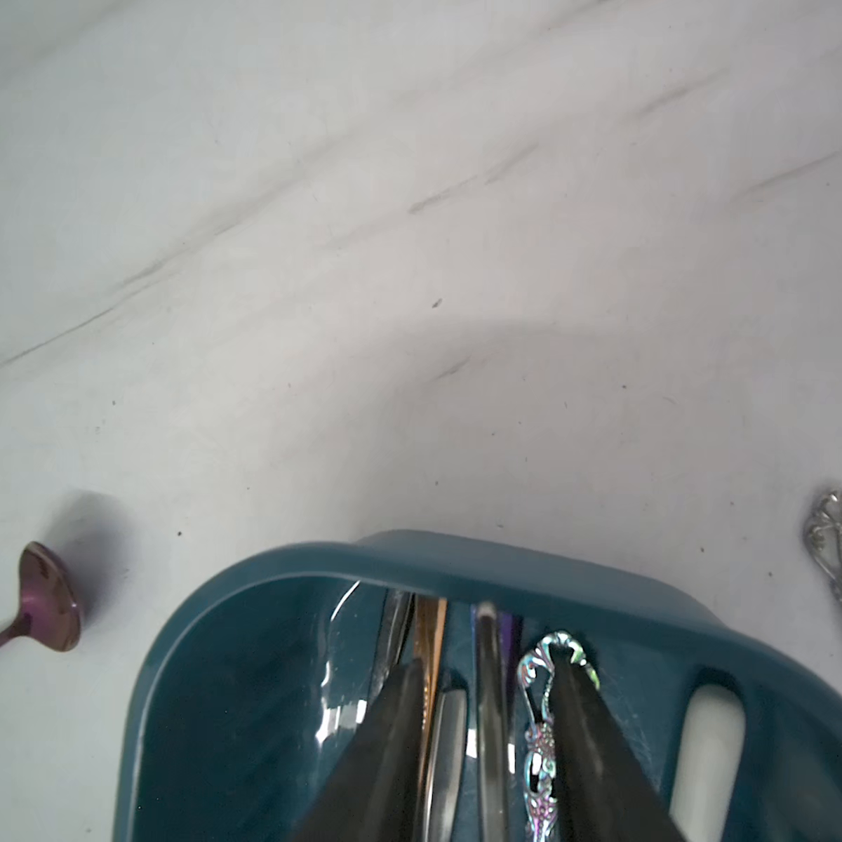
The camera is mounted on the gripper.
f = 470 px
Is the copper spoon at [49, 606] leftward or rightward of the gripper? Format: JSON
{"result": "left"}
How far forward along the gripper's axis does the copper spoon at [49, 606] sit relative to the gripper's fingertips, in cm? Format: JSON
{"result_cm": 6.3}
